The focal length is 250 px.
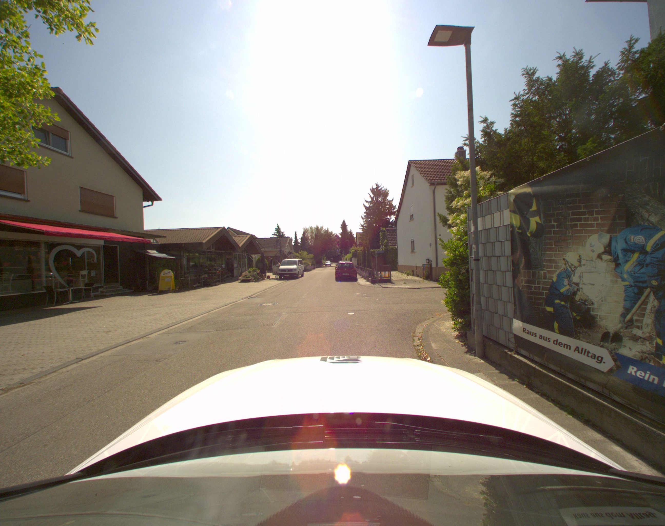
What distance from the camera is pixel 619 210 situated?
6.36 ft

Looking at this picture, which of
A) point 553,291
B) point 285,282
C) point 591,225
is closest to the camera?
point 591,225

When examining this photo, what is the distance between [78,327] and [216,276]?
15861 mm

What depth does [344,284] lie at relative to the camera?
54.0 ft

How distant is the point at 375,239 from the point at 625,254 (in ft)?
178

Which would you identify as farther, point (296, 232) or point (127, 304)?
point (296, 232)

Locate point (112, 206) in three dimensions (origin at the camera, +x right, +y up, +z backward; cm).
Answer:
(-1307, 315, -1450)

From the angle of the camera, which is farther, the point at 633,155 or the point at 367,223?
the point at 367,223

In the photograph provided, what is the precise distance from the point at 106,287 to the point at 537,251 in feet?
63.5

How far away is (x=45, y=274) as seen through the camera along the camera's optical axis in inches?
520

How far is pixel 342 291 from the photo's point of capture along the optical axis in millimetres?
12645

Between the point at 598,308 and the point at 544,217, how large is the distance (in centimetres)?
99

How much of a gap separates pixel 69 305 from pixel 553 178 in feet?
53.4

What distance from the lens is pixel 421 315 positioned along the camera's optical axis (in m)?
6.74

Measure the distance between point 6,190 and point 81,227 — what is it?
2.50 metres

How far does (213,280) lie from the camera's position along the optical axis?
20976mm

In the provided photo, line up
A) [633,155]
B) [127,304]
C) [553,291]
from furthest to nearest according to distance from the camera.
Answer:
[127,304] → [553,291] → [633,155]

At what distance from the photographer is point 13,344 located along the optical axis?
5.50m

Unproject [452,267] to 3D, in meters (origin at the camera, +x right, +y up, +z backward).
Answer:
(2.12, -0.11, -4.59)

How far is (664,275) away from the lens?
1.69m

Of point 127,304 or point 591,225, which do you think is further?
point 127,304

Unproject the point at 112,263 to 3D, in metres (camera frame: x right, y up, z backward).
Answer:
(-13.26, -0.13, -14.68)

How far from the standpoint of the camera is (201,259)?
67.5 feet
